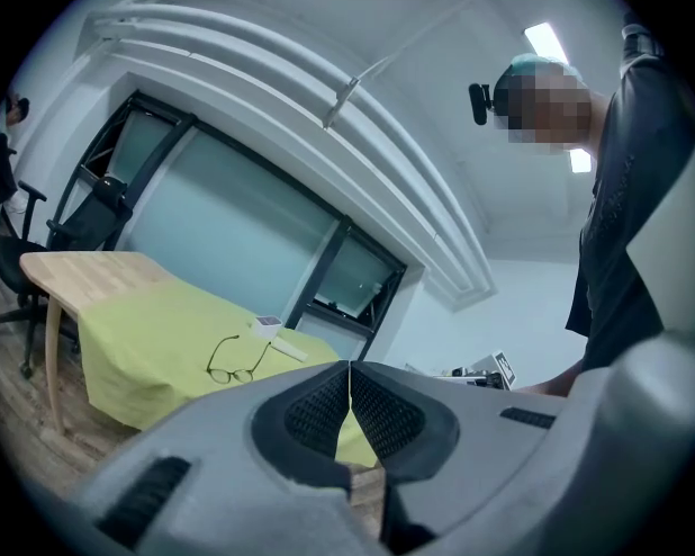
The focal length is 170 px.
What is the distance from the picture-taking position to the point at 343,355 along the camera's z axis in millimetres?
1765

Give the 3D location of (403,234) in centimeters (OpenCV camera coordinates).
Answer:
(51.0, -39.9, 149.0)

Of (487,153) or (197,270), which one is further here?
(487,153)

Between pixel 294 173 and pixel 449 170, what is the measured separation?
1853mm

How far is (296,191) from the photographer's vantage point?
1.332m

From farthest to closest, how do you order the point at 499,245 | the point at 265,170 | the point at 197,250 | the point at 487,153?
the point at 499,245, the point at 487,153, the point at 265,170, the point at 197,250

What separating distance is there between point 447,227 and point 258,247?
1.578m

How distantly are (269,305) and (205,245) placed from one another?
2.303 ft

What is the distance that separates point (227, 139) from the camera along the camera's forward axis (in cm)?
96.1

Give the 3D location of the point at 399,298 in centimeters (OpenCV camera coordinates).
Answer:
(56.0, 22.3, 176.5)

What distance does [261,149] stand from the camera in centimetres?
102.4

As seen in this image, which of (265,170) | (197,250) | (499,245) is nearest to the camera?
(197,250)

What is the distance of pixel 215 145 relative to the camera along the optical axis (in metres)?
0.961

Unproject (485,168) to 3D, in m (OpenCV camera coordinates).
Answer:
(1.760, -1.411, 1.590)

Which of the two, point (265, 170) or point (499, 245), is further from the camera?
point (499, 245)

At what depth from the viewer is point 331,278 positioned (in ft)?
5.482

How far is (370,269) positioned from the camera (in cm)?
185.6

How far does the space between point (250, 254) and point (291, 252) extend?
34.0cm

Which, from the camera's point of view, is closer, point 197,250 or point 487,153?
point 197,250

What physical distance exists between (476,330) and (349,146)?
2397 millimetres

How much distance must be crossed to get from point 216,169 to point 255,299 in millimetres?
1114

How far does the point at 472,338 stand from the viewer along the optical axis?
1.790 m

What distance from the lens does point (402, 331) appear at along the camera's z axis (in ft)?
5.252
